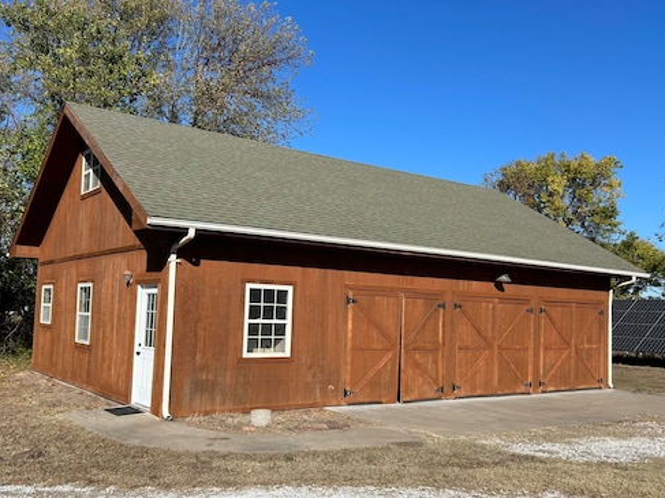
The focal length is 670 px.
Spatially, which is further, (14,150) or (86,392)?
(14,150)

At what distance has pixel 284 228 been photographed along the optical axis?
10155 mm

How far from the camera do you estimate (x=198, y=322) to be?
9.69 metres

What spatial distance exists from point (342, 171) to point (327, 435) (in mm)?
8255

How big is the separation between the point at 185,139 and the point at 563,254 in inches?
334

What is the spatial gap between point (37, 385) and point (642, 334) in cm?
2012

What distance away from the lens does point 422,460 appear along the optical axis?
719 centimetres

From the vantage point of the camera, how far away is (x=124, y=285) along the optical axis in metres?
11.2

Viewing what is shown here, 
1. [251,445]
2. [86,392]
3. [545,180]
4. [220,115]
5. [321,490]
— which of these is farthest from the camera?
[545,180]

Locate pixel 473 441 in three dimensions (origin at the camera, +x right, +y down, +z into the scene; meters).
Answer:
(1.79, 2.45, 8.47)

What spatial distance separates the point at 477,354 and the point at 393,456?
605 centimetres

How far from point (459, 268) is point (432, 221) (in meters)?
1.42

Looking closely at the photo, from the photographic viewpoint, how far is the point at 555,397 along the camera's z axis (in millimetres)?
13572

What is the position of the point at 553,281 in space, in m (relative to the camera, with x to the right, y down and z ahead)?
(4.75, 0.71, 14.47)

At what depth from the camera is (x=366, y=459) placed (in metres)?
7.14

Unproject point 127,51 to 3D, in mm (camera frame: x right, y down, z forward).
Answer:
(-6939, -6692, 22904)

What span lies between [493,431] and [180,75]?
22.2 m

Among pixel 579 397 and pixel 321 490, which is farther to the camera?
pixel 579 397

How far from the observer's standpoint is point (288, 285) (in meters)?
10.6

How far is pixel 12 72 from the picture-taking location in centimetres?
2286

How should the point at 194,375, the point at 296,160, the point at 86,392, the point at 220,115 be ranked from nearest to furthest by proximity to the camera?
the point at 194,375 → the point at 86,392 → the point at 296,160 → the point at 220,115

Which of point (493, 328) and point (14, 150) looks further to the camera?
point (14, 150)

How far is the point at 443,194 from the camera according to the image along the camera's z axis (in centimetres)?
1710
